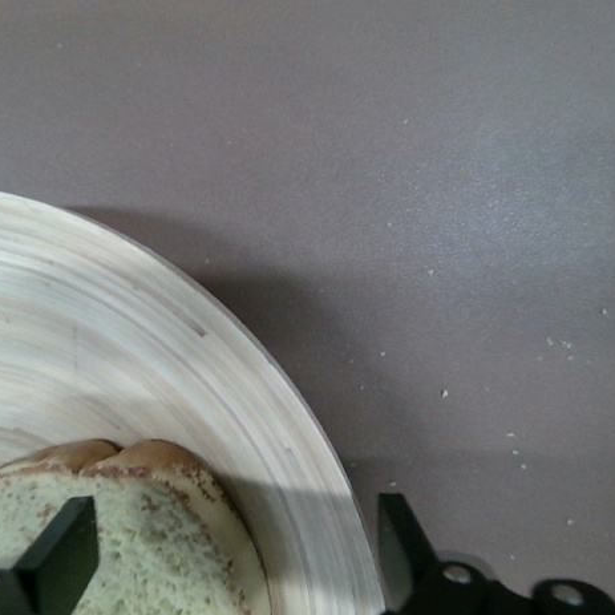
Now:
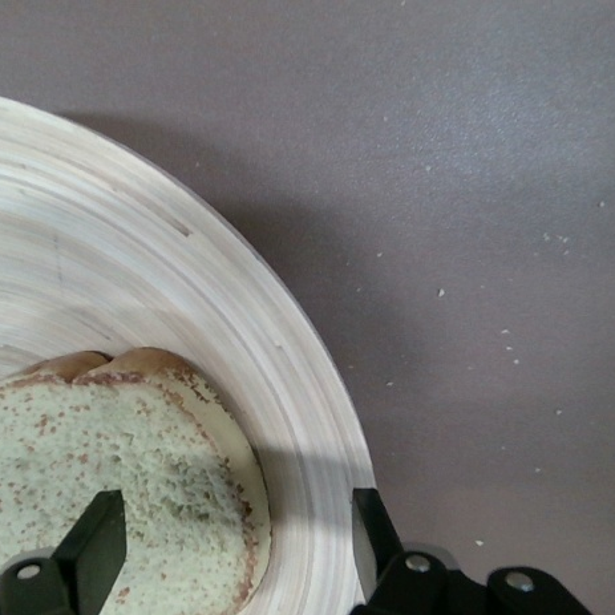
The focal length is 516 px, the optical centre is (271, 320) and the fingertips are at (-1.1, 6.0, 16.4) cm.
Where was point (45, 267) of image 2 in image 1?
[62, 355]
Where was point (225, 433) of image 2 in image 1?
[229, 535]
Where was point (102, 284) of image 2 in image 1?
[117, 375]
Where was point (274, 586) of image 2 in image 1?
out of view
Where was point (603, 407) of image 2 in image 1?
out of view
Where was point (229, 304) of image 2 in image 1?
[240, 404]
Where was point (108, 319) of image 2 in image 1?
[119, 409]
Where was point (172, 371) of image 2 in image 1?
[179, 467]
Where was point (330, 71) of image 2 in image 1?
[336, 179]
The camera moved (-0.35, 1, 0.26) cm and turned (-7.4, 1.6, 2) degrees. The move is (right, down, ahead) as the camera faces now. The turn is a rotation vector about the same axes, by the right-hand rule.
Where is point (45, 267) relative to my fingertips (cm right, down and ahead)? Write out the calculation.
In image 1: (62, 355)
Lens distortion: small
With the camera's turn undone = (62, 355) rotated by (7.4, -1.6, -2) degrees = (46, 296)
Shift in y = 296 − 267 = 29 px
Pixels from centre = 296 − 320 = -24 px
Depth = (focal length × move down − pixels from centre × move ahead) ÷ shift = (516 × 1 − (-24) × 0.26) ÷ 29 = (516 − (-6.24)) ÷ 29 = 522.24 ÷ 29 = 18.0 cm
Right of the camera = (x − centre x) × depth ÷ focal length = (45 − 271) × 18.0 ÷ 516 = -7.9 cm
Down from the camera = (y − centre y) × depth ÷ focal length = (267 − 320) × 18.0 ÷ 516 = -1.8 cm
Offset = (right, down, depth) − fingertips = (-7.9, -1.8, 18.0) − (-1.1, 6.0, 16.4) = (-6.8, -7.8, 1.6) cm
Between the fingers? no
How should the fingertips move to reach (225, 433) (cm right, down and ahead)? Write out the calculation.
In image 1: (229, 535)
Lens distortion: small
With the camera's turn undone = (229, 535) rotated by (7.4, -1.6, -2) degrees = (223, 462)
Shift in y = 462 − 433 = 29 px
Pixels from centre = 462 − 320 = 142 px
Depth = (focal length × move down − pixels from centre × move ahead) ÷ shift = (516 × 1 − 142 × 0.26) ÷ 29 = (516 − 36.92) ÷ 29 = 479.08 ÷ 29 = 16.5 cm
Right of the camera = (x − centre x) × depth ÷ focal length = (225 − 271) × 16.5 ÷ 516 = -1.5 cm
Down from the camera = (y − centre y) × depth ÷ focal length = (433 − 320) × 16.5 ÷ 516 = 3.6 cm
Offset = (right, down, depth) − fingertips = (-1.5, 3.6, 16.5) − (-1.1, 6.0, 16.4) = (-0.4, -2.4, 0.1) cm
Between the fingers? no
